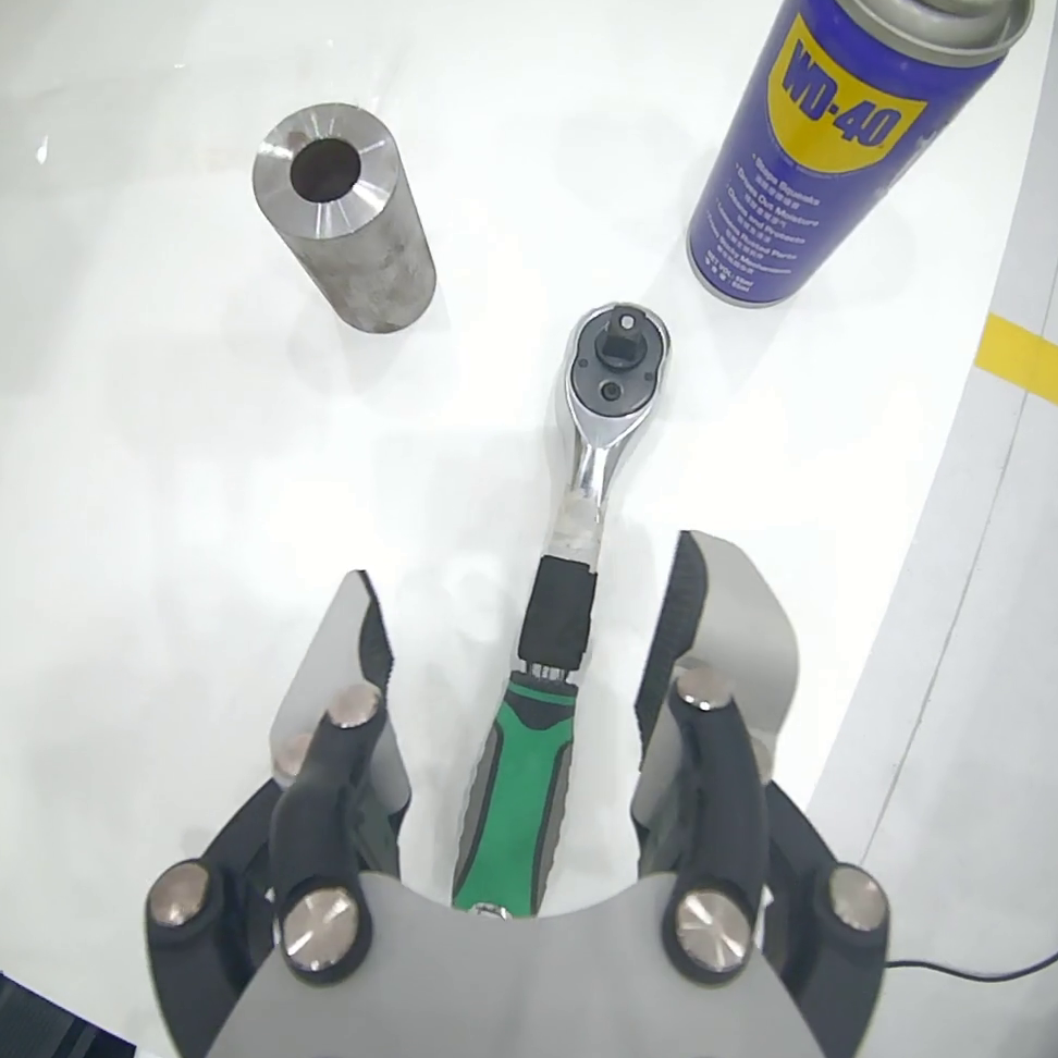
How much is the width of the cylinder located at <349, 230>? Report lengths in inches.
1.4 in.
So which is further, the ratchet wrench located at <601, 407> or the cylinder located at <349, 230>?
The ratchet wrench.
